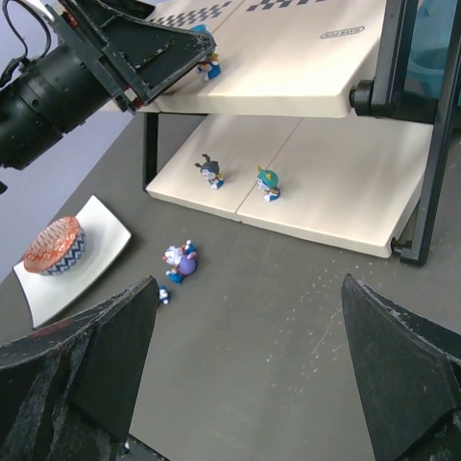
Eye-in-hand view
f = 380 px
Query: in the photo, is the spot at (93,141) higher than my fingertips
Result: Yes.
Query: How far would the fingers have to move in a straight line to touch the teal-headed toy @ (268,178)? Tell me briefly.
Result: About 36.7 cm straight-line.
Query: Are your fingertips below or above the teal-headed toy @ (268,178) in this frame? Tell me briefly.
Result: The fingertips appear below the teal-headed toy @ (268,178) in the frame.
